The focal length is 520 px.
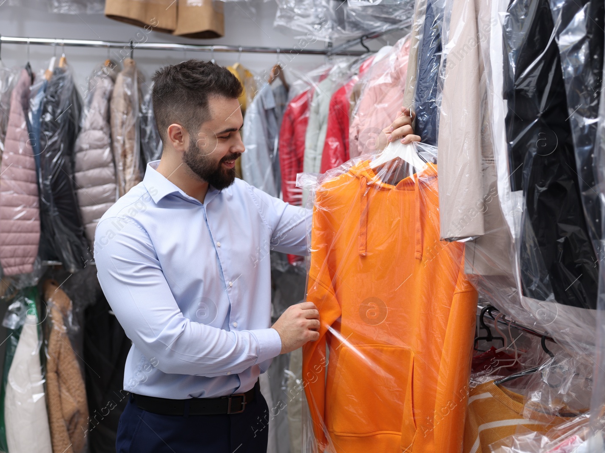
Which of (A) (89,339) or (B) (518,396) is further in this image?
(A) (89,339)

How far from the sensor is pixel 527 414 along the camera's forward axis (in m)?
1.02

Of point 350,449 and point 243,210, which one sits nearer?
point 350,449

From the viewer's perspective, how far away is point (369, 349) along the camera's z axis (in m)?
1.22

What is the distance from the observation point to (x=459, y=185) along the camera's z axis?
3.14 feet

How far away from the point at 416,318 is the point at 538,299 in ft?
1.08

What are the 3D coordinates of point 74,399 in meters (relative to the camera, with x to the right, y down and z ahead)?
(-0.89, 0.68, 2.02)

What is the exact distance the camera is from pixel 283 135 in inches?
84.7

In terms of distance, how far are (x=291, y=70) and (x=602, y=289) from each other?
177 cm

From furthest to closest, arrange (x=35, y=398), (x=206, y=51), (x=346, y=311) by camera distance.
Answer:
1. (x=206, y=51)
2. (x=35, y=398)
3. (x=346, y=311)

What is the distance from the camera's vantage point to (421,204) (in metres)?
1.16

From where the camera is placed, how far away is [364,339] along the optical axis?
4.01 ft

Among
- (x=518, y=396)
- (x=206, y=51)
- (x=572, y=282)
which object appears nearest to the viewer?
(x=572, y=282)

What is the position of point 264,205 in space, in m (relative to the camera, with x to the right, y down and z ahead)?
(-0.11, -0.06, 1.54)

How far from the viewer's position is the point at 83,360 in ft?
7.07

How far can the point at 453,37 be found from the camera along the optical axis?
1.03 metres

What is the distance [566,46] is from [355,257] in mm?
629

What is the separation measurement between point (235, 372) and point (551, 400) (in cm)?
68

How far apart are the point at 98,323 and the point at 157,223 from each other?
3.68 ft

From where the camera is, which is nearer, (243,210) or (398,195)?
(398,195)

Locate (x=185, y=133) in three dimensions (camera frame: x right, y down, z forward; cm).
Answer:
(-30, -24, 133)

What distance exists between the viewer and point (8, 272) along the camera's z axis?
185 cm

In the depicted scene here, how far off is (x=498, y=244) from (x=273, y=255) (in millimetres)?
1334
